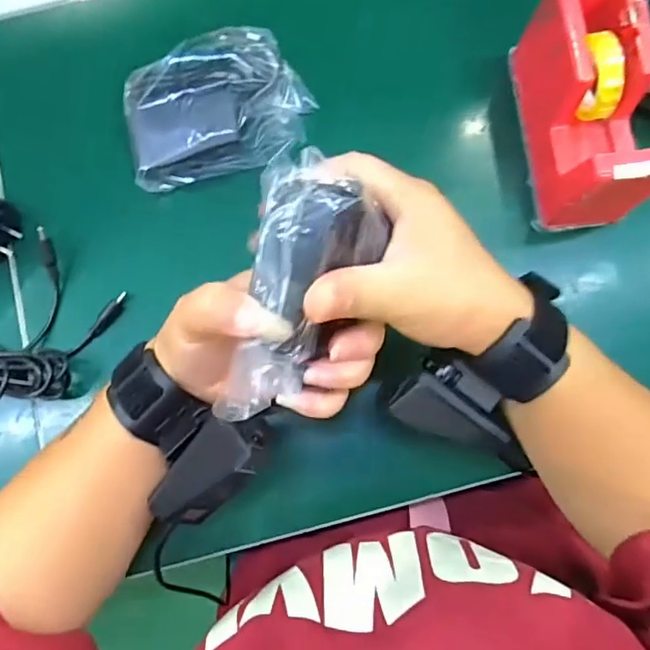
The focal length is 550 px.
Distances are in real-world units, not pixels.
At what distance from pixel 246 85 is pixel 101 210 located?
151 mm

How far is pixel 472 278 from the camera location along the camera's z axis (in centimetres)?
24.9

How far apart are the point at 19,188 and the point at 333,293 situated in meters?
0.29

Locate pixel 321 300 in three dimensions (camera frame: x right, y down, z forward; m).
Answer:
(-0.002, -0.010, 0.215)

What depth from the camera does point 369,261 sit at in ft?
0.77

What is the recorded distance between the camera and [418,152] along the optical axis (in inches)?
17.75

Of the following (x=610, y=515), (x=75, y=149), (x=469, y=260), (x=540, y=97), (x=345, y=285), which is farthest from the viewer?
(x=75, y=149)

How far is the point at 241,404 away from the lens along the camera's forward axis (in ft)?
0.81

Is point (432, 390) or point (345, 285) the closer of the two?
point (345, 285)

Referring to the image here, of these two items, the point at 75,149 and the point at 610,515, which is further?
the point at 75,149

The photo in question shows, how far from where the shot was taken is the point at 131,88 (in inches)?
13.90

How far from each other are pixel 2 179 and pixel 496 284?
340 millimetres

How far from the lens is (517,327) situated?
9.87 inches

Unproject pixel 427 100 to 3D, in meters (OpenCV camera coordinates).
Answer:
(0.082, -0.181, 0.444)

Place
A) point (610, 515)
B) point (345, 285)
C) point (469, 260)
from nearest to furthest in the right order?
point (345, 285) < point (469, 260) < point (610, 515)

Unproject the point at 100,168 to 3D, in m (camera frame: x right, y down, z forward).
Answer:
(-0.173, -0.121, 0.422)

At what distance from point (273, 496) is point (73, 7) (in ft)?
1.28

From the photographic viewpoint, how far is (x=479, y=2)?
415 mm

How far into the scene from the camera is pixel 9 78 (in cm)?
40.3

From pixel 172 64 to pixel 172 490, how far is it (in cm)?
25.5

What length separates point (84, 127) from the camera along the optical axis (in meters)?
0.42

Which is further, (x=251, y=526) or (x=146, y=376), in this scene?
(x=251, y=526)

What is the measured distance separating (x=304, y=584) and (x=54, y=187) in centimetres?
32.2
